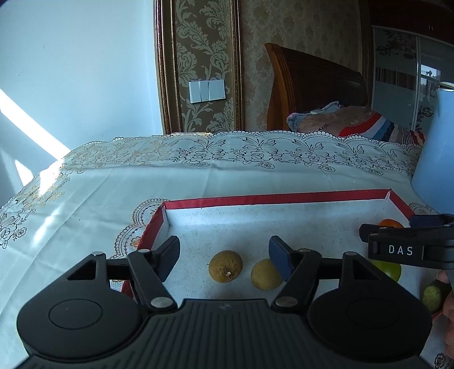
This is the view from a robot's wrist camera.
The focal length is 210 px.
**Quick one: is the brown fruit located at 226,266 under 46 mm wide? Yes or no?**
Yes.

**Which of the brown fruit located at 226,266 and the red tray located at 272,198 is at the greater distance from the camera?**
The red tray is farther.

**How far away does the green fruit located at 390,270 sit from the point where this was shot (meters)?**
Roughly 0.138 m from the viewpoint.

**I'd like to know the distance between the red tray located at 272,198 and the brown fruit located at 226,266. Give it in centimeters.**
Somewhere around 10.5 cm.

